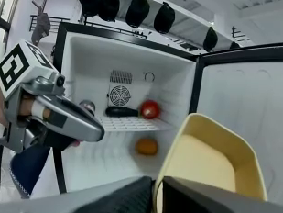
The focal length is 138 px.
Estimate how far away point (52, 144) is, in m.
0.196
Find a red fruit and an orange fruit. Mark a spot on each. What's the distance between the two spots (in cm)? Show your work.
Red fruit: pixel (148, 108), depth: about 56.2 cm
Orange fruit: pixel (147, 146), depth: about 60.4 cm
Offset in the image plane: about 16.9 cm
Depth offset = 60.4 - 56.2 = 4.2 cm
Straight-line distance = sqrt(offset in the image plane^2 + depth offset^2) = sqrt(16.9^2 + 4.2^2) = 17.4 cm
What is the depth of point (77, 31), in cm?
26.5
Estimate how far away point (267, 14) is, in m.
1.815
